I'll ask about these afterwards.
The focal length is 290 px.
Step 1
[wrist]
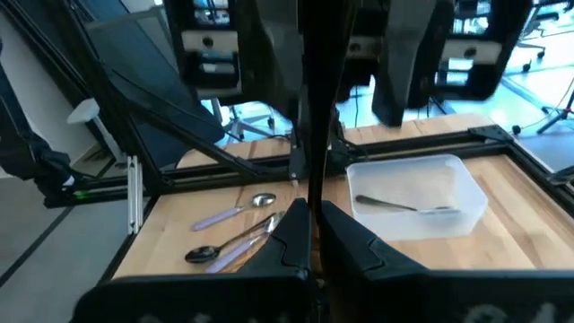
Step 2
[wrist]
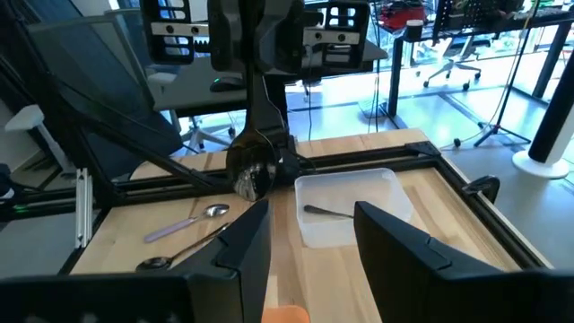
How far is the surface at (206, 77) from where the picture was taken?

1.15 m, roughly.

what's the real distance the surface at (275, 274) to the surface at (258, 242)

0.42 m or so.

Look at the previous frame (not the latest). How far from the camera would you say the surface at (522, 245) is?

Estimated at 0.40 m.

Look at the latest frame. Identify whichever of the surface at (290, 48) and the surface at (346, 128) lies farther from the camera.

The farther one is the surface at (346, 128).

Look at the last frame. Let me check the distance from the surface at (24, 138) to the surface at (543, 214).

Around 3.89 m, point to point.

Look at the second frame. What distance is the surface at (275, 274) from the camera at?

That's 0.46 m.

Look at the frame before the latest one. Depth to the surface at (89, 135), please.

The depth is 2.80 m.

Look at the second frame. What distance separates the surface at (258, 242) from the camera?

The surface at (258, 242) sits about 0.08 m away.

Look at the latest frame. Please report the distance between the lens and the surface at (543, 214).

Roughly 1.61 m from the viewpoint.

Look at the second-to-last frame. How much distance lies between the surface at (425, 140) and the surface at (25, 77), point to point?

About 3.00 m apart.

